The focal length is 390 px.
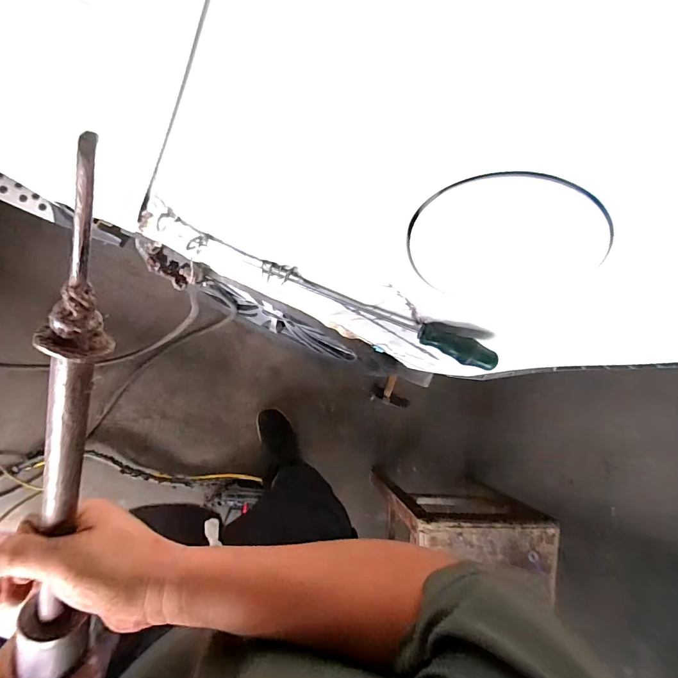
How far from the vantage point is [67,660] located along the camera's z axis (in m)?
0.35

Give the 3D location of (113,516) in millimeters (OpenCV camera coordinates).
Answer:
(-173, 136, 294)

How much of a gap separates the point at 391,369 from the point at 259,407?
679 millimetres

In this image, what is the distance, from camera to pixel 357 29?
1.559 ft

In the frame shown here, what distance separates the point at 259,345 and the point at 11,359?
0.80 m

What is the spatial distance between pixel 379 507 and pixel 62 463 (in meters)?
1.22

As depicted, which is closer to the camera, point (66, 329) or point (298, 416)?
point (66, 329)

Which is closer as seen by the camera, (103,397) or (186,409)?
(103,397)

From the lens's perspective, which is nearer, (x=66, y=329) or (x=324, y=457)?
(x=66, y=329)

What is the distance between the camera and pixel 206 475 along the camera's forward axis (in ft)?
4.23

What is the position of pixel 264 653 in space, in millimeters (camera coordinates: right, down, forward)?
(-54, 230, 282)

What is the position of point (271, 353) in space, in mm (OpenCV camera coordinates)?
(-244, 52, 1391)

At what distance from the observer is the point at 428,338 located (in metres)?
0.45

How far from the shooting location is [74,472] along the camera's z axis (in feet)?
0.88

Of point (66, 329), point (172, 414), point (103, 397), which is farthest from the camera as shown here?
point (172, 414)

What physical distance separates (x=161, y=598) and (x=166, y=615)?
20mm

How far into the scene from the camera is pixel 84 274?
8.09 inches

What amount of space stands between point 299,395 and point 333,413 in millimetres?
142

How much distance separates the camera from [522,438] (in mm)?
1643

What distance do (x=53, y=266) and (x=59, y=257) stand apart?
3.5cm

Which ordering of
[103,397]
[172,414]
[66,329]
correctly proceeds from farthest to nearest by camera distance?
[172,414] > [103,397] > [66,329]

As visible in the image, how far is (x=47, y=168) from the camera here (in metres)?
1.07

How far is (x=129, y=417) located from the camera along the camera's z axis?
4.408ft
